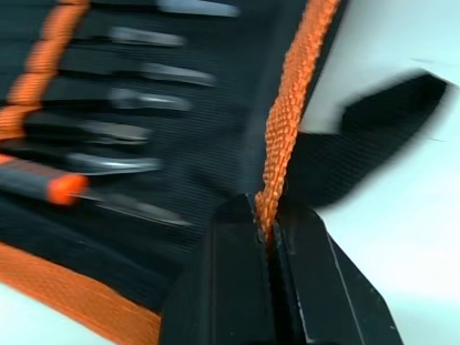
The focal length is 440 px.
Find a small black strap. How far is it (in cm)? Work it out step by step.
Location: (363, 135)
Opposite edges: (344, 109), (379, 167)
Span in pixels = sqrt((379 - 344)^2 + (167 - 109)^2) = 68 px
Physical span: about 1.8 cm
Distance = focal length * physical span / span in pixels = 440 * 1.8 / 68 = 11.6 cm
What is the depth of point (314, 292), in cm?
6.3
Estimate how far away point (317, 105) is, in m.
0.122
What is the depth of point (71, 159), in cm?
13.5
